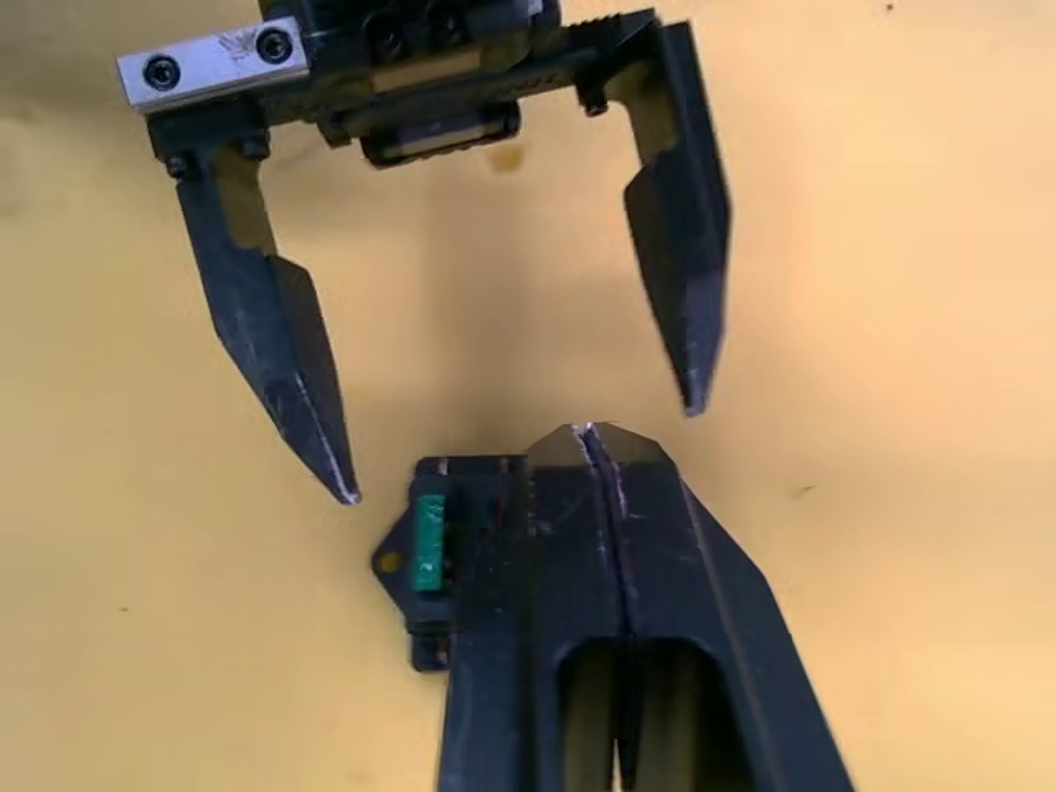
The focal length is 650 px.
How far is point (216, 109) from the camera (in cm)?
12.1
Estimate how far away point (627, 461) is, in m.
0.079
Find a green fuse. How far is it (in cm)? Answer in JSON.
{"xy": [426, 576], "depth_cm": 12.6}
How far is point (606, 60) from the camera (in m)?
0.131
